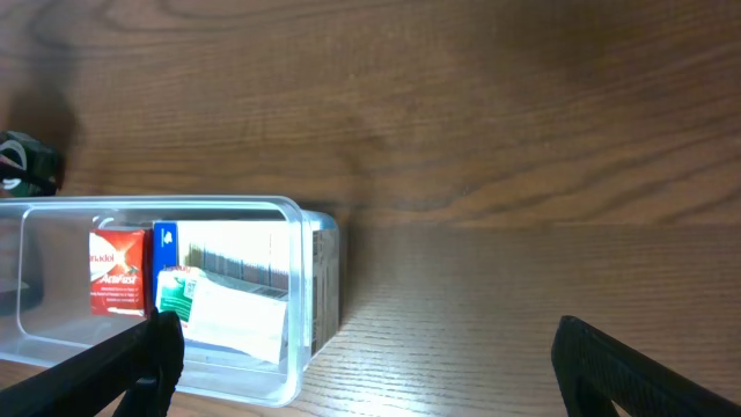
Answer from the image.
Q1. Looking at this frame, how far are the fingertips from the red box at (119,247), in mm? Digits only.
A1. 319

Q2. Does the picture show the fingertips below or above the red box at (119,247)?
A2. below

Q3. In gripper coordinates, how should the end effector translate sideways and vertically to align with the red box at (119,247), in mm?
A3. left by 219 and down by 97

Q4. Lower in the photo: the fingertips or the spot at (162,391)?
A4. the spot at (162,391)

